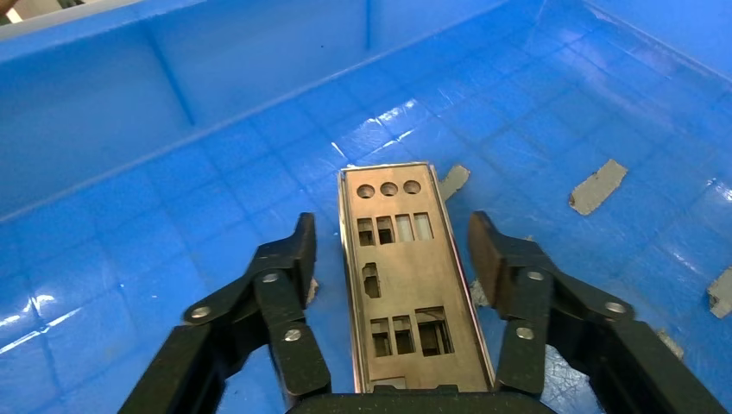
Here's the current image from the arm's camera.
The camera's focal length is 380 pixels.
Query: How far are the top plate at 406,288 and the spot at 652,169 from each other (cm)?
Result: 18 cm
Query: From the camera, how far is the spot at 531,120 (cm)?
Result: 25 cm
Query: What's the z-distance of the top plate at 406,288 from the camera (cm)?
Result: 16 cm
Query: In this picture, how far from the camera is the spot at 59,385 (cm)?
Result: 16 cm
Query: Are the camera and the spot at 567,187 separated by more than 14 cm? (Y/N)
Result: Y
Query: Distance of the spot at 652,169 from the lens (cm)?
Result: 23 cm
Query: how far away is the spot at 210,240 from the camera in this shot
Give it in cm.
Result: 20 cm
